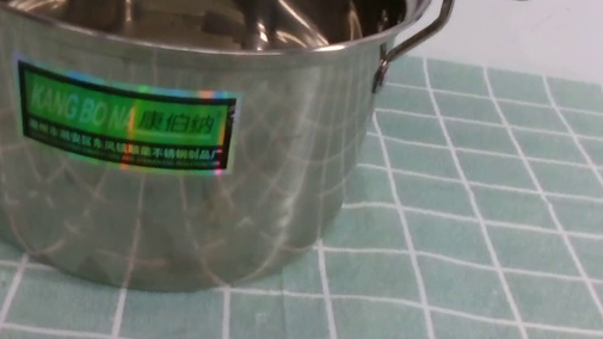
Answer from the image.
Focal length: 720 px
Query: longest dimension the green label seen at 145,127
Result: 8.1 cm
Query: What's the range from the camera to the green label seen at 145,127?
Result: 27.3 cm
